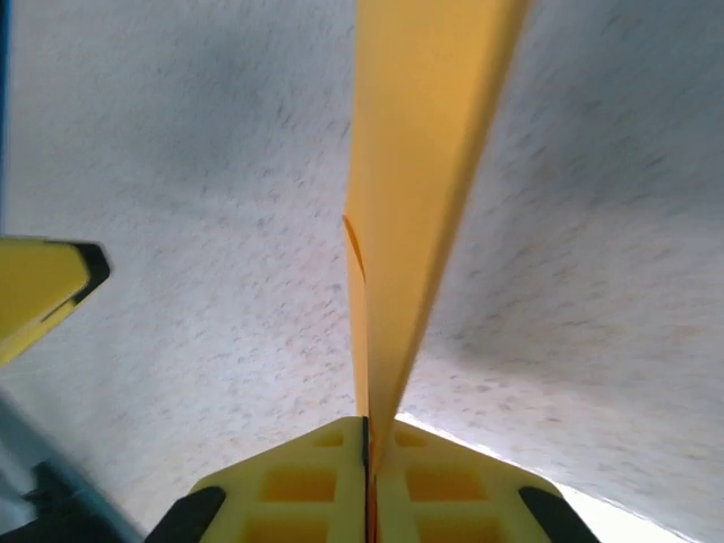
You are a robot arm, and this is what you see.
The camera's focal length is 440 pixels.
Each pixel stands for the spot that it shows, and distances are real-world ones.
- Euclidean the point at (442, 334)–the point at (473, 321): 17mm
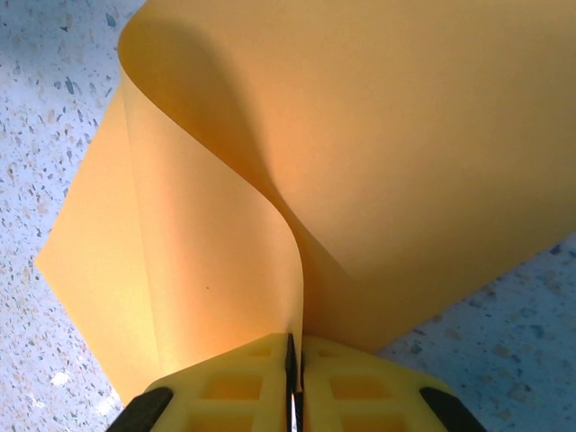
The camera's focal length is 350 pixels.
- Euclidean the point at (369, 269)–the point at (355, 336): 17mm
